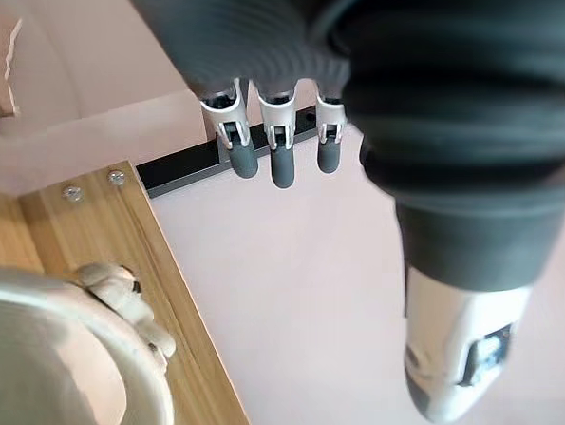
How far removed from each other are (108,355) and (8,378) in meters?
0.041

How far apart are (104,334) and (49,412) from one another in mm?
74

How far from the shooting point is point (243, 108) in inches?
5.20

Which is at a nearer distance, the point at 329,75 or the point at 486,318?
the point at 486,318

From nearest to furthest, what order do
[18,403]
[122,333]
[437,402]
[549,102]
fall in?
[549,102] → [437,402] → [122,333] → [18,403]

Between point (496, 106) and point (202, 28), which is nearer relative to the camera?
point (496, 106)

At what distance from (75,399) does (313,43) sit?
16.2 cm

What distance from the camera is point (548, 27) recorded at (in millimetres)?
35

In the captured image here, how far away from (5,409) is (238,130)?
148mm

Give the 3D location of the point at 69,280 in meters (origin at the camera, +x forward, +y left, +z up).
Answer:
(0.082, 0.058, -0.019)

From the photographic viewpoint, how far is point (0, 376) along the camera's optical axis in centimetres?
11.7

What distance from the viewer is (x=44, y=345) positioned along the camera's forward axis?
123 millimetres

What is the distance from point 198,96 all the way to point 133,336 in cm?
8.3

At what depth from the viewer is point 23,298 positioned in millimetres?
84

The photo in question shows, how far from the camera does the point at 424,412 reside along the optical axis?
6.6 centimetres

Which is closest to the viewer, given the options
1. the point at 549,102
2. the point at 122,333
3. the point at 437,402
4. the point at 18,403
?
the point at 549,102

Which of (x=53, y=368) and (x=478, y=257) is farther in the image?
(x=53, y=368)

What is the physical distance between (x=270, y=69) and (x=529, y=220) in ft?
0.223

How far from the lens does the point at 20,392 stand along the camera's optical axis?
0.119 metres

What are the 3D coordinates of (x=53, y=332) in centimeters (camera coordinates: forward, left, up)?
(12.3, 9.4, -5.0)

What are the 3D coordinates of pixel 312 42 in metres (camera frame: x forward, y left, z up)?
(0.061, -0.006, 0.036)

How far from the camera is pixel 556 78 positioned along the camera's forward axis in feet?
0.127

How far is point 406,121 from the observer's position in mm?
46
